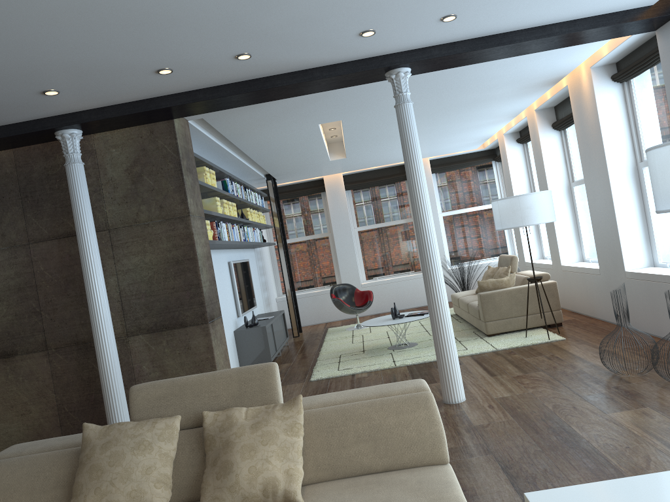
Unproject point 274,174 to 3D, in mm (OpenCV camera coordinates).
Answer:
(-1097, -1382, 10517)

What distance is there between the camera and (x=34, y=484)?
9.41ft

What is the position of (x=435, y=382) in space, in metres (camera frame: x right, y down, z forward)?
(1.00, 1.30, 5.77)

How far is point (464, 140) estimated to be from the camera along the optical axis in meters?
10.3

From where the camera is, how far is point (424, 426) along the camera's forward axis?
2.78 m

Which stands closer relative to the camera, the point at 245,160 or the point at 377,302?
the point at 245,160

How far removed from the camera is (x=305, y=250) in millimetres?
12429

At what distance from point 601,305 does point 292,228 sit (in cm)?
679

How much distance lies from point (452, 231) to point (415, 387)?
9.60 m

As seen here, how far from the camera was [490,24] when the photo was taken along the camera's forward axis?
4533 millimetres

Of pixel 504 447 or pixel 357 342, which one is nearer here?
pixel 504 447

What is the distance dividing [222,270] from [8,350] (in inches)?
117

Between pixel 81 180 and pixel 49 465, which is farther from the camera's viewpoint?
pixel 81 180

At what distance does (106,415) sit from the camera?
5083mm

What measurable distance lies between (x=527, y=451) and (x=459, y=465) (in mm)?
440

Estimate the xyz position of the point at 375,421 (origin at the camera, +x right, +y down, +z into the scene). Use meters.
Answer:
(0.20, 0.83, 2.82)

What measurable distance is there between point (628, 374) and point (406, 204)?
7.84 m

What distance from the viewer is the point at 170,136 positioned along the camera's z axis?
17.5 ft

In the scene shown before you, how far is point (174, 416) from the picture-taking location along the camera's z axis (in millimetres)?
2869

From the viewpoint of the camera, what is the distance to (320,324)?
12.0m

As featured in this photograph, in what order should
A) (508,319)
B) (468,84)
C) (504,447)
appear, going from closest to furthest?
1. (504,447)
2. (468,84)
3. (508,319)

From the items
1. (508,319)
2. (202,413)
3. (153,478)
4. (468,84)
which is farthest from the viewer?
(508,319)

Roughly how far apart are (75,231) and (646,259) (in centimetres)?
601
